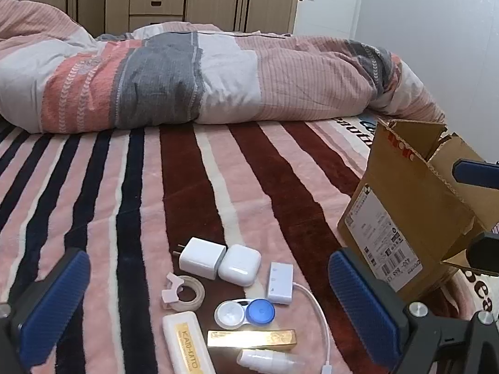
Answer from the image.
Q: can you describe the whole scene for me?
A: a bunch of small items, including a charger plug, a roll of tape and a contact lens case, are laid out on a striped blanket on what looks like a bed. an open cardboard box sits on the right, and a rumpled quilt is bundled up at the back. dark blue gripper fingers poke in from the edges.
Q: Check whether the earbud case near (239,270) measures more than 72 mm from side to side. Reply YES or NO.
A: NO
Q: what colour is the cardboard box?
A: the cardboard box is brown.
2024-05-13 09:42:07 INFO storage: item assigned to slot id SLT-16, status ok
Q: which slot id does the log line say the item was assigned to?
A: it was assigned to slot SLT-16.
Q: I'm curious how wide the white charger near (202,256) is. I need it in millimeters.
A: 45
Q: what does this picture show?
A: it shows some small personal items and an open cardboard box on a striped blanket, with gripper fingers at the edges.
